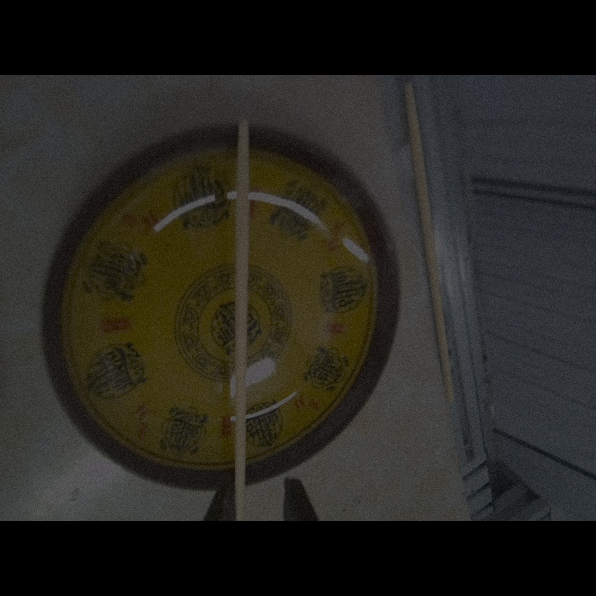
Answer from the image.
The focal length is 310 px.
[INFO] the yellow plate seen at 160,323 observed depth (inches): 5.0
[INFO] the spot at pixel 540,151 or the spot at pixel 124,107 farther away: spot at pixel 540,151
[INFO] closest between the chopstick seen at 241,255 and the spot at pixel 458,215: chopstick seen at 241,255
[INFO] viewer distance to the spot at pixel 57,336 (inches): 4.1
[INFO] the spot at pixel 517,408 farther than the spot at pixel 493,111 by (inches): 3.9
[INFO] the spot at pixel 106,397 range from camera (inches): 4.7
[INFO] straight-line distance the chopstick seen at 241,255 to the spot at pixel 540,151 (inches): 6.6
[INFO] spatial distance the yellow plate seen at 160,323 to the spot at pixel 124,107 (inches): 3.0
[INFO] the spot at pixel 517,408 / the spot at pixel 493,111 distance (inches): 8.8
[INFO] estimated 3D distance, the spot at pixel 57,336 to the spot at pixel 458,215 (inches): 8.7
